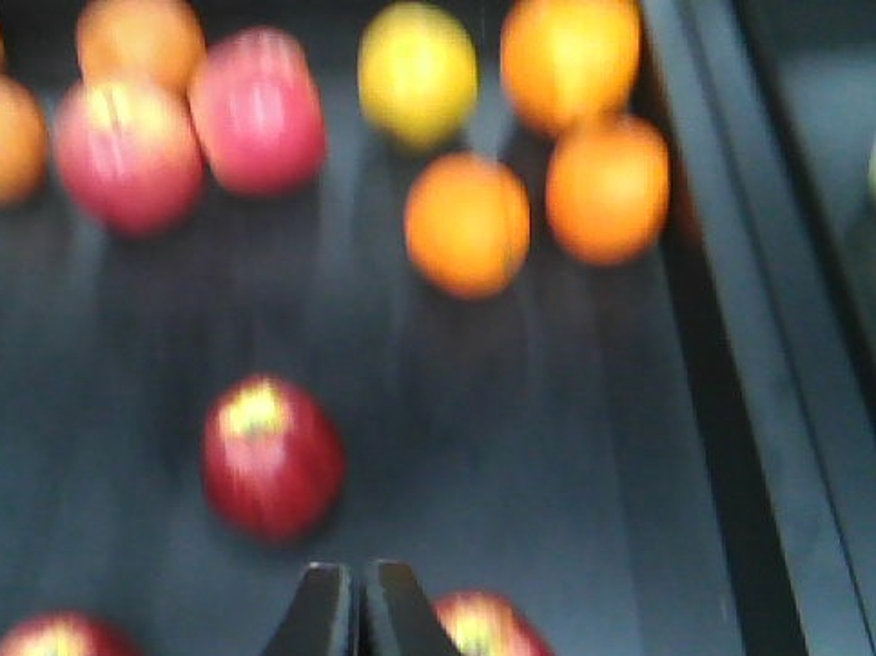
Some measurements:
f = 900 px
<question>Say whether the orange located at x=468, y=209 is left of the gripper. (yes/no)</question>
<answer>No</answer>
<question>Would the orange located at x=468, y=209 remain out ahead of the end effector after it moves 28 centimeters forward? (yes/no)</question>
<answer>Yes</answer>
